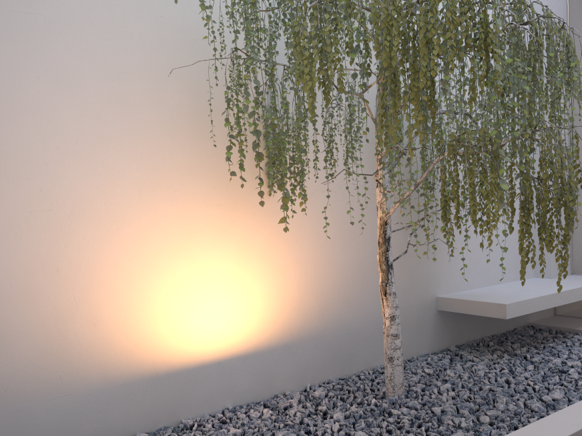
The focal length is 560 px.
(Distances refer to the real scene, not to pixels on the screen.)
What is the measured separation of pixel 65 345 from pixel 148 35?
1.57m

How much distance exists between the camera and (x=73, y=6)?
3.03m

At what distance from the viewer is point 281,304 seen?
3.45 metres

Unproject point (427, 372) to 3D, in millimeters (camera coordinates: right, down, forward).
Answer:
(880, 1003, 3500)

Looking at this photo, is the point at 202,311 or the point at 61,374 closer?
the point at 61,374

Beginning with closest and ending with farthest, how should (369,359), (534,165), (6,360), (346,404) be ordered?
(6,360), (346,404), (369,359), (534,165)

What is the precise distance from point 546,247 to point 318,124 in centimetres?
169

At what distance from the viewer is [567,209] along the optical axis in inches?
92.5

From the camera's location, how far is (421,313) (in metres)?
3.96

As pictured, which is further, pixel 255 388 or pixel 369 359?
pixel 369 359

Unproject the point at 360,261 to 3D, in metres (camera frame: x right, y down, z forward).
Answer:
(0.45, 0.28, 3.72)

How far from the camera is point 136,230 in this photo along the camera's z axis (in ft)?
10.2

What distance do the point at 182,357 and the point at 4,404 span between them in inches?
30.3

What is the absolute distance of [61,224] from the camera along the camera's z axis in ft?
9.71

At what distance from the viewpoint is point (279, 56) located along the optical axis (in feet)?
11.5

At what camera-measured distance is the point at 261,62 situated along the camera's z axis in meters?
3.05

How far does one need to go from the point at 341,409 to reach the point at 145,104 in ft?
6.21

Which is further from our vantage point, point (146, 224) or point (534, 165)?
point (534, 165)

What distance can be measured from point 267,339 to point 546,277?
99.1 inches

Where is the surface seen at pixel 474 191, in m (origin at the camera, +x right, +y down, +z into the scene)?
(0.77, -0.12, 2.32)

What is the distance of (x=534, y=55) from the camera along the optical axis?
2648mm

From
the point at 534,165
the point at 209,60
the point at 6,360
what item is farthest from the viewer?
the point at 534,165

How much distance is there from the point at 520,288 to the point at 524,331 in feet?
1.57
